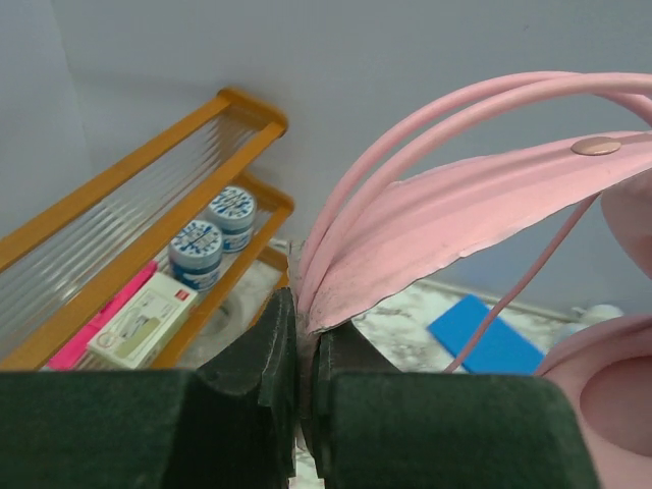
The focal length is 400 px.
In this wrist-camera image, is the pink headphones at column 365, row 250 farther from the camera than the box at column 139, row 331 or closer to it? closer
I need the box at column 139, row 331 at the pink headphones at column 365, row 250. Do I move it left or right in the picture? right
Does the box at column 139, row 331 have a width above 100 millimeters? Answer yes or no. No
